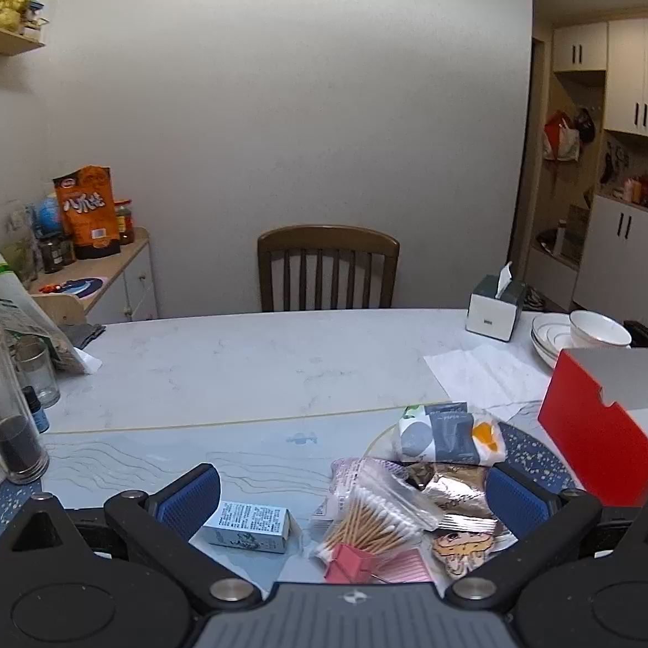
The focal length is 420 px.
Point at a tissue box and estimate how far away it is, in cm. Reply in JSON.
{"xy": [494, 307], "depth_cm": 68.9}
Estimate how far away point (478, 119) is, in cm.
119.4
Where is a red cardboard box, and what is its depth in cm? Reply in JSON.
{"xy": [630, 443], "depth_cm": 33.7}
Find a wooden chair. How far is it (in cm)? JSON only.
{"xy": [328, 239], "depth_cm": 127.7}
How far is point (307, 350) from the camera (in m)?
0.639
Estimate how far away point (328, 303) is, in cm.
142.1
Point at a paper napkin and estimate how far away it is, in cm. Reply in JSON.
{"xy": [486, 371], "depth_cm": 60.9}
